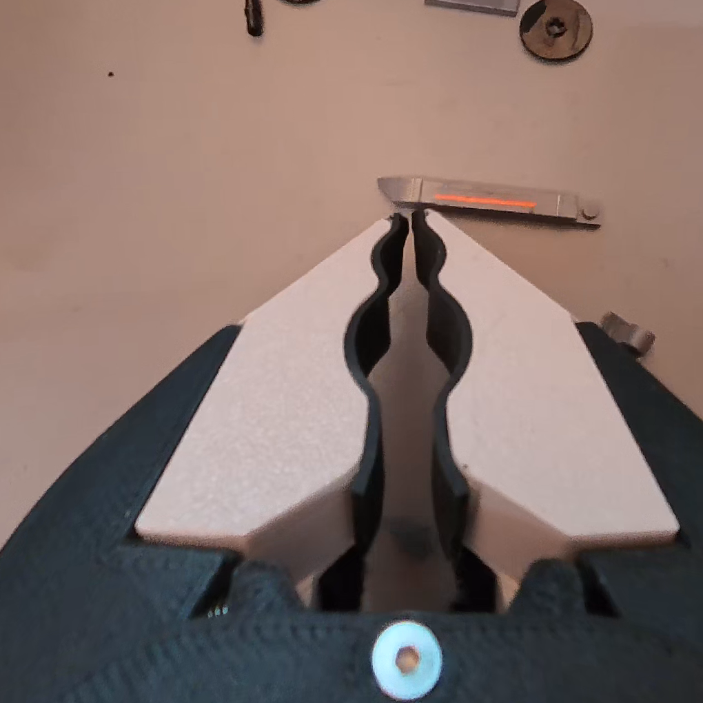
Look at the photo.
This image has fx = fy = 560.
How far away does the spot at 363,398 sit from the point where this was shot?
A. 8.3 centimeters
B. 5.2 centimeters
A. 8.3 centimeters

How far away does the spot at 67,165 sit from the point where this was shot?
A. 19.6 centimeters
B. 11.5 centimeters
A. 19.6 centimeters

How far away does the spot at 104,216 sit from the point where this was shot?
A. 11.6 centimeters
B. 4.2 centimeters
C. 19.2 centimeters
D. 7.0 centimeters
C. 19.2 centimeters

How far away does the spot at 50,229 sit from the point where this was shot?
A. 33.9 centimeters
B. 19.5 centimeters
B. 19.5 centimeters

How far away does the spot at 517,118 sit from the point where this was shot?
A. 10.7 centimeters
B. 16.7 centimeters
B. 16.7 centimeters

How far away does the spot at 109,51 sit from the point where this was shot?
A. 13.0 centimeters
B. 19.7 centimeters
B. 19.7 centimeters

